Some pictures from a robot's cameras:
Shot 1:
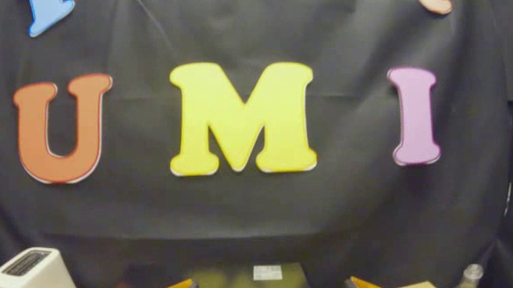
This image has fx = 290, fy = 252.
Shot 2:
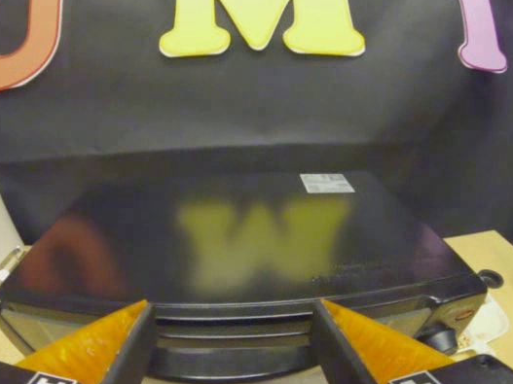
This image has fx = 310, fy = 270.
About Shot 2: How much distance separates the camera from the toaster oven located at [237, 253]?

~0.222 m

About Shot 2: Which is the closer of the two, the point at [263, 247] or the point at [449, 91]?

the point at [263, 247]

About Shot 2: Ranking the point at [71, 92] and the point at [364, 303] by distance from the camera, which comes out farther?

the point at [71, 92]

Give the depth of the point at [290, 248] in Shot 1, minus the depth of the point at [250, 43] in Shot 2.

0.232 m

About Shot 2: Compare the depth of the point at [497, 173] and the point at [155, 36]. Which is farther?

the point at [497, 173]

